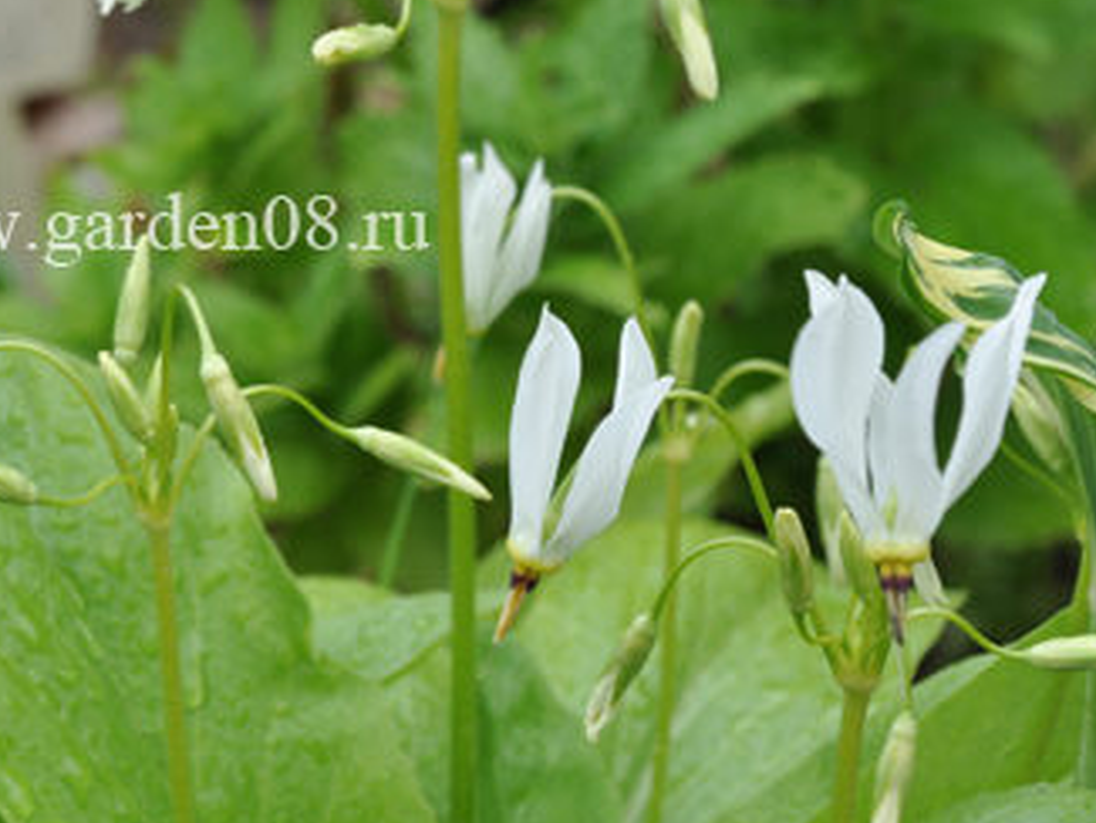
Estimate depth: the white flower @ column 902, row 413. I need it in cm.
I'd estimate 42.7 centimetres.
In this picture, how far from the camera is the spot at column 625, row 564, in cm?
About 62.5 centimetres.
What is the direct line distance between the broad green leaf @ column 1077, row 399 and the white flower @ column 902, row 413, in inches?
Close to 2.0 inches.
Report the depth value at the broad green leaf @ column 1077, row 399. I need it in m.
About 0.468 metres from the camera.
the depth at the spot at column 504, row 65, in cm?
71.4 centimetres, roughly.
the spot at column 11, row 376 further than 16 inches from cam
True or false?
true
